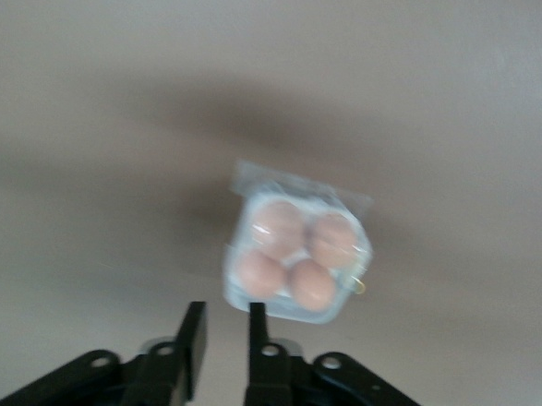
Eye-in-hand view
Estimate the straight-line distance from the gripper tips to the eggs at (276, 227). 12.4 cm.
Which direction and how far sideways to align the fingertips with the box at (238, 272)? 0.1 cm to the right.
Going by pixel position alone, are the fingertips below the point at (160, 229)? Yep.
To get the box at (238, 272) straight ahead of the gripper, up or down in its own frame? Down.
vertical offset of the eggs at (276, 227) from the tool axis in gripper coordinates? 2.2 cm up.
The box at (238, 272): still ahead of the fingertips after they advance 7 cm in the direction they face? Yep.
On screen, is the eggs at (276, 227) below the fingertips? Nope.
